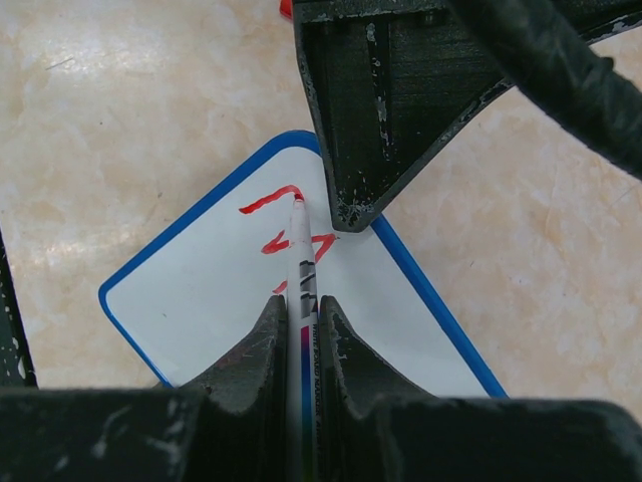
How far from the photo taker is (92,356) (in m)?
0.309

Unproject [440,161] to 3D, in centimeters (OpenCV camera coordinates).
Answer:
(10.8, -7.2, 39.2)

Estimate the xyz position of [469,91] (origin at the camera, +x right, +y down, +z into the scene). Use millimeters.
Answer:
(44, -44, 128)

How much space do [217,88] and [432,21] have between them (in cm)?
25.0

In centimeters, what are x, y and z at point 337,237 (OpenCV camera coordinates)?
(0.7, -0.2, 18.8)

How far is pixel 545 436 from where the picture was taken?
32 mm

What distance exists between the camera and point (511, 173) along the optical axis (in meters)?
0.412

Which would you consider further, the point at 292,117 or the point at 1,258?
the point at 292,117

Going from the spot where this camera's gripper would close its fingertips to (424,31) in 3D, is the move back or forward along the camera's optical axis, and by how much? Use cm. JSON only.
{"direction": "back", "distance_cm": 2.5}

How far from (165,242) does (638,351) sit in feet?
1.596

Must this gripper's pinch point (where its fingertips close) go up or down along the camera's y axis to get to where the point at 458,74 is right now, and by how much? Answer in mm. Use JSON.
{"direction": "up", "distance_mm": 70}

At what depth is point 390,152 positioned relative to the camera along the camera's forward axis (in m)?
0.149

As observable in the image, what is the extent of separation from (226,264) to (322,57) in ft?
0.407

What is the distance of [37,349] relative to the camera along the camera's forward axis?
299 mm

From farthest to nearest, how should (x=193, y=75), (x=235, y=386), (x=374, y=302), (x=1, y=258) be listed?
(x=193, y=75)
(x=1, y=258)
(x=374, y=302)
(x=235, y=386)

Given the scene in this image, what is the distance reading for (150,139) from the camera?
1.061 ft

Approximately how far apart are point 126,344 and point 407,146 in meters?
0.264

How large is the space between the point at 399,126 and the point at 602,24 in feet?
0.194

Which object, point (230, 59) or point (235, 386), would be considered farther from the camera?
point (230, 59)

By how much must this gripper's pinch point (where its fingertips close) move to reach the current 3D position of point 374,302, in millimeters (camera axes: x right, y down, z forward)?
(29, 6, 49)

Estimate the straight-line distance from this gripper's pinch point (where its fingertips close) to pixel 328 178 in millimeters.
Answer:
49

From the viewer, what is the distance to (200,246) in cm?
23.0

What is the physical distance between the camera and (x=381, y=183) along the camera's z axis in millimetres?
158

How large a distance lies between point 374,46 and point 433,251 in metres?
0.278

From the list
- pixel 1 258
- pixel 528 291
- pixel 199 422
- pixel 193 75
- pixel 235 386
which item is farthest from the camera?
pixel 528 291

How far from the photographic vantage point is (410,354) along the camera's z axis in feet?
0.659

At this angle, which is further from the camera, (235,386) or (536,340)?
(536,340)
